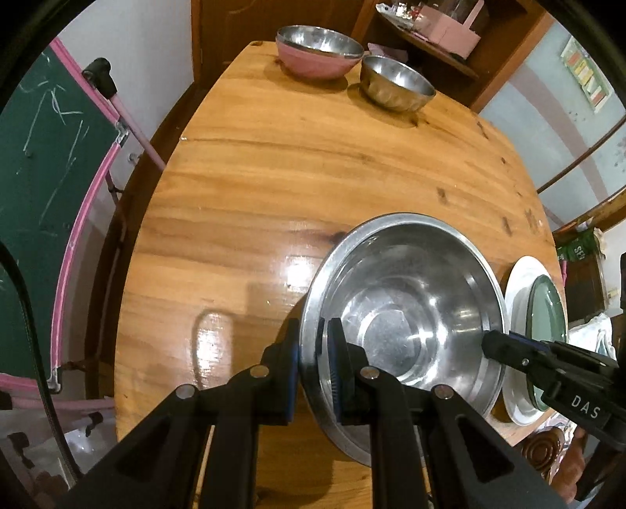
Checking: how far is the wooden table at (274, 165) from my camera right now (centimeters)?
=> 20.3 centimeters.
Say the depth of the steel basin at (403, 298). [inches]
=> 6.6 inches.
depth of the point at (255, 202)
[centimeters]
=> 18.7 centimeters.
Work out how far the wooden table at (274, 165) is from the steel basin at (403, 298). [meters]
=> 0.157 meters.
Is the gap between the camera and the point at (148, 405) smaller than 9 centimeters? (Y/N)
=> N.
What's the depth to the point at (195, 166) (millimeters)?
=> 187 millimeters.
